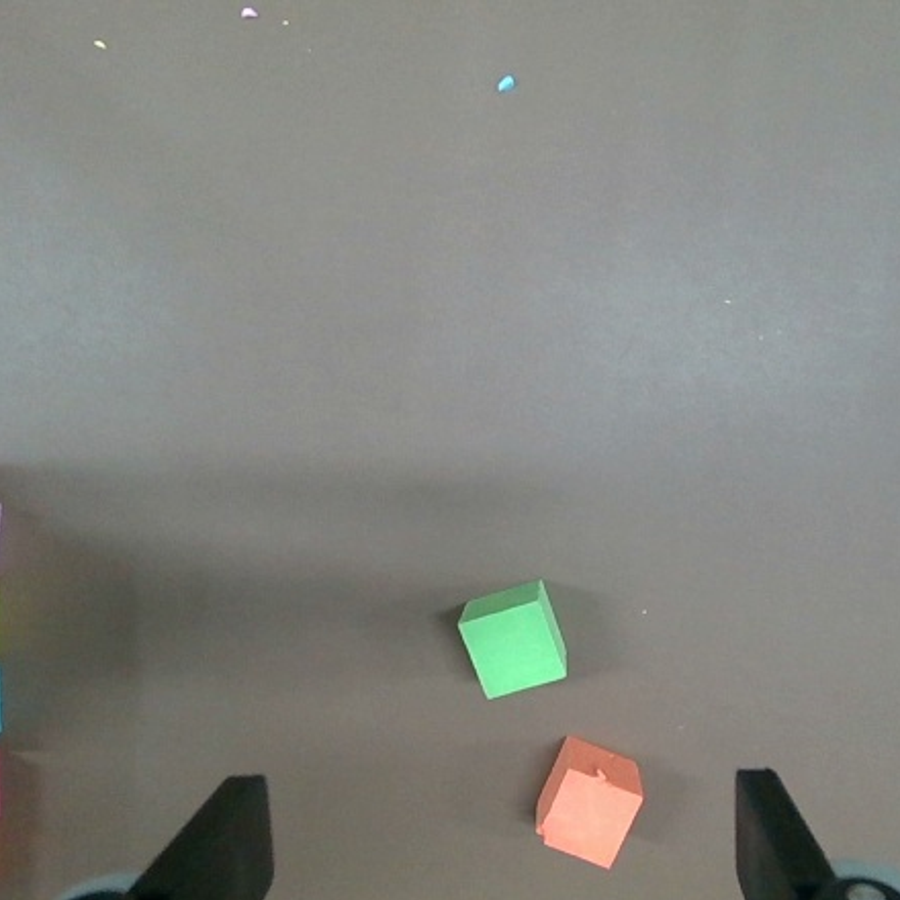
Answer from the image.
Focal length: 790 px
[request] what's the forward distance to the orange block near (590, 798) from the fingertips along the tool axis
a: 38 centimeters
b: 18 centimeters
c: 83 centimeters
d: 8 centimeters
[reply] a
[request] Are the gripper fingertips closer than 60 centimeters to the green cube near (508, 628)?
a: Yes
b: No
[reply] a
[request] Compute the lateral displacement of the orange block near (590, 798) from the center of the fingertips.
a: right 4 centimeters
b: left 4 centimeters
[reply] a
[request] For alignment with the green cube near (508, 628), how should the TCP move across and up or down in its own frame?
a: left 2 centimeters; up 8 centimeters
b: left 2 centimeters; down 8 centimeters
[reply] b
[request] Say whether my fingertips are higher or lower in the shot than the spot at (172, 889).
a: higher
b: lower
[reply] a
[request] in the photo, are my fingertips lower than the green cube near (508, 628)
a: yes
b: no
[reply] a
